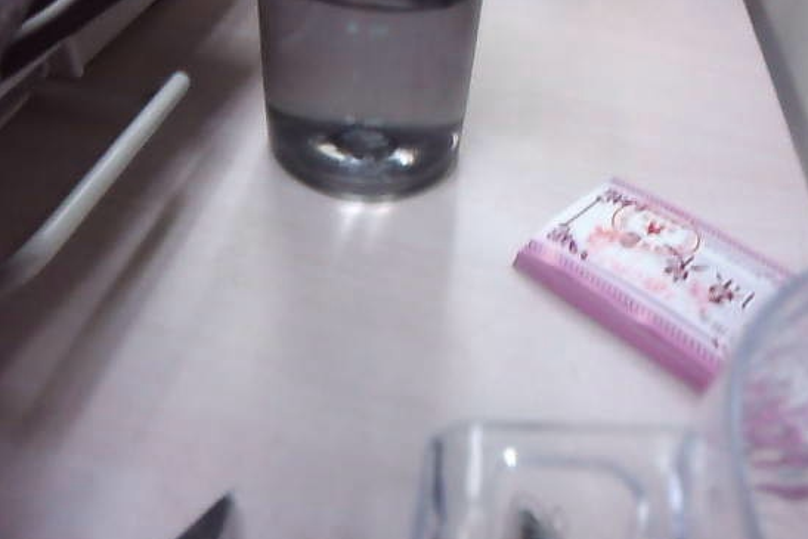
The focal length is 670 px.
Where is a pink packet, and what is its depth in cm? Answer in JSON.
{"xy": [647, 269], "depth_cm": 21.0}
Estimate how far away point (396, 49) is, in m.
0.198
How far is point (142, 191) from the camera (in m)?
0.221
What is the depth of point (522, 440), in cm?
17.1
